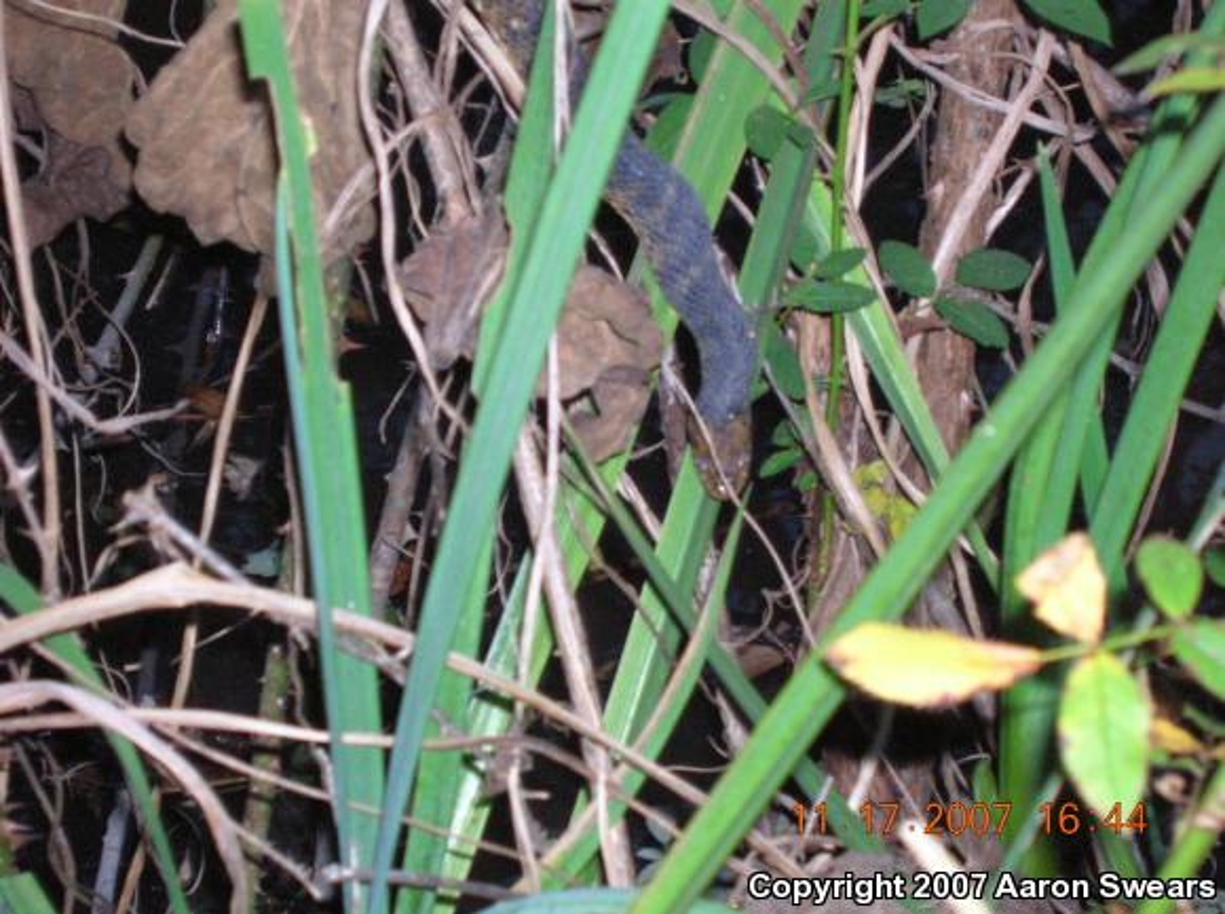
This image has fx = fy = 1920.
Which sits further from the lens, the yellow leaf located at 926,663 or the brown dried leaf located at 583,328?
a) the yellow leaf
b) the brown dried leaf
=> b
Which is more close to camera, the small green leaflet located at 1105,733 or the point at 666,245?
a) the point at 666,245
b) the small green leaflet located at 1105,733
=> b
Judging from the image, how far is the brown dried leaf located at 583,328 from the small green leaflet located at 1105,733?
a) 28 centimeters
b) 52 centimeters
=> a
In three-dimensional space, how far apart are the point at 666,245 and the yellow leaf located at 926,663?
a) 7 centimeters
b) 12 centimeters
c) 30 centimeters
d) 19 centimeters
=> c
What is the distance between the camera and the point at 845,214?
a) 77 centimeters
b) 128 centimeters
=> a
distance from camera to the point at 579,494?
a) 46 centimeters
b) 68 centimeters
c) 31 centimeters
=> b
How long would a straight line from the point at 579,494 to the point at 814,81 be?
a) 19 centimeters
b) 56 centimeters
c) 98 centimeters
d) 33 centimeters
=> a
